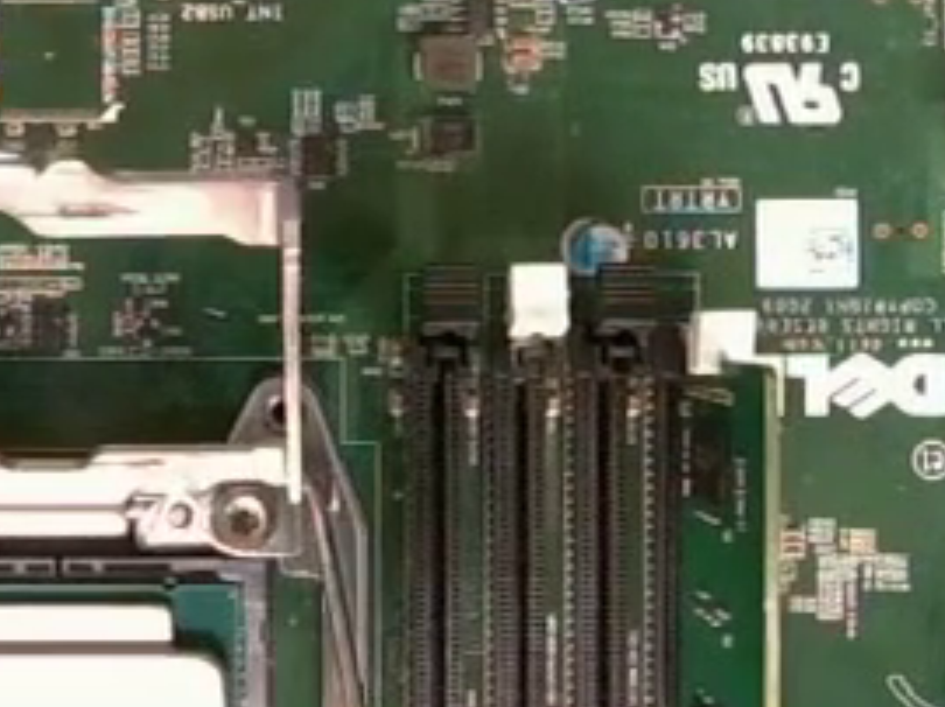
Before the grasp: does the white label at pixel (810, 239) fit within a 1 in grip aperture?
Yes
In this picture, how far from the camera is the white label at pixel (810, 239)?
The white label at pixel (810, 239) sits about 17.6 cm away.
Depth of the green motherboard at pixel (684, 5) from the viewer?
Looks like 17.7 cm.
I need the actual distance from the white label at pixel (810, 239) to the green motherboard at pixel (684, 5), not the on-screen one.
Looks like 3.4 cm.
